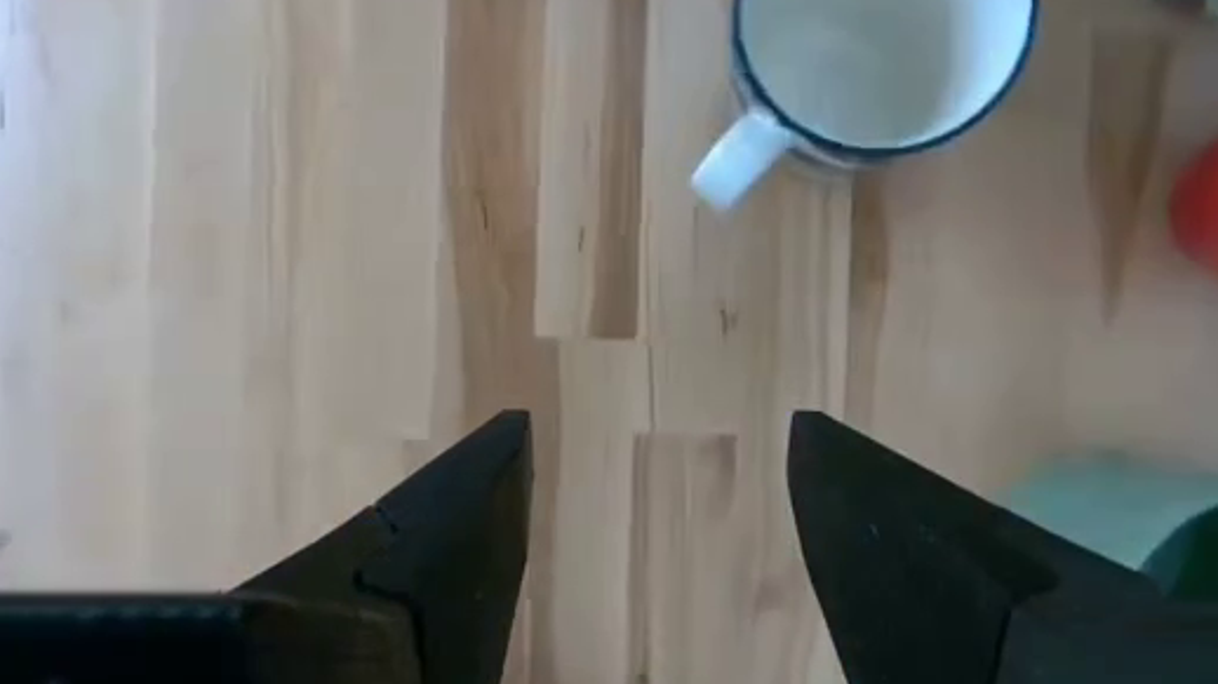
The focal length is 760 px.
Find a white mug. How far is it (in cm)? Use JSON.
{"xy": [878, 15], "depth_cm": 22.3}
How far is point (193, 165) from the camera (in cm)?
34.4
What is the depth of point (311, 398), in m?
0.340
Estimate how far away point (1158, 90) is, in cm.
30.8
